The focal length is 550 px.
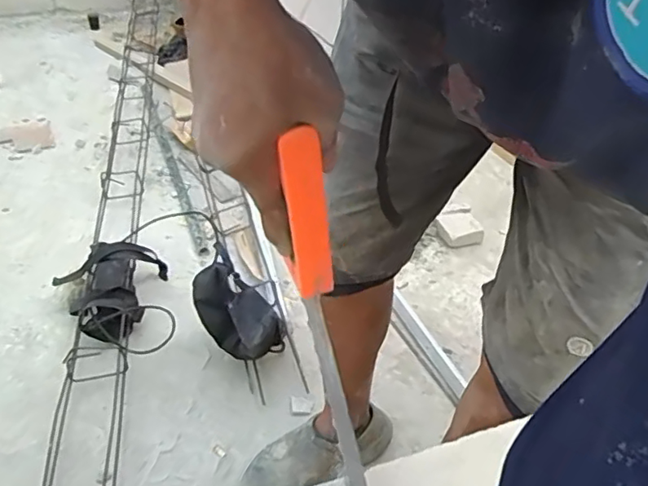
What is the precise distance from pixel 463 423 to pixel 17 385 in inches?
36.29

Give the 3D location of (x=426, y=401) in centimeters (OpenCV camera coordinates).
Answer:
(20.8, 32.1, 112.8)

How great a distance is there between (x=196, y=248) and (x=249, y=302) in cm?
49.2

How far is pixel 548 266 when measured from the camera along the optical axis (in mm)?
503

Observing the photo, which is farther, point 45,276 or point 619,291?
point 45,276

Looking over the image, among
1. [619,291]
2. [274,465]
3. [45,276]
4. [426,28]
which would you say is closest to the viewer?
[426,28]

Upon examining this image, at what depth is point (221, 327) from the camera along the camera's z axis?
3.641 ft

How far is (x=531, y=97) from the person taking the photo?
0.21 metres

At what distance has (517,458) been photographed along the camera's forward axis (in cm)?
15.0

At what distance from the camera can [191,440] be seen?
1.04 metres

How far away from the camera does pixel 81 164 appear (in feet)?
5.88

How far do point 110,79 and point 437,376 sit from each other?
1.81m

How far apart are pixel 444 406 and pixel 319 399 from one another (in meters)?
0.25

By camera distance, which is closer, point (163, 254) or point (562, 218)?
point (562, 218)

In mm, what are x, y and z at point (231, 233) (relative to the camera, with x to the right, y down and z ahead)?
(-254, -25, 1505)

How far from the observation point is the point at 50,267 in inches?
54.34

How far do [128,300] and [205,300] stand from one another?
7.25 inches

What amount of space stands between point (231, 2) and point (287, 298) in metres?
1.10

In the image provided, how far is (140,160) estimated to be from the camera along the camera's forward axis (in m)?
1.75

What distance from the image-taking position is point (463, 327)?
1.31 m

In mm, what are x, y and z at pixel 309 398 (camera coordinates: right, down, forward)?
(-30, 309, 1102)

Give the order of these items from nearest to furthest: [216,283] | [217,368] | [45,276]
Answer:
[216,283] < [217,368] < [45,276]

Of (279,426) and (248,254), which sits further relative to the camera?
(248,254)
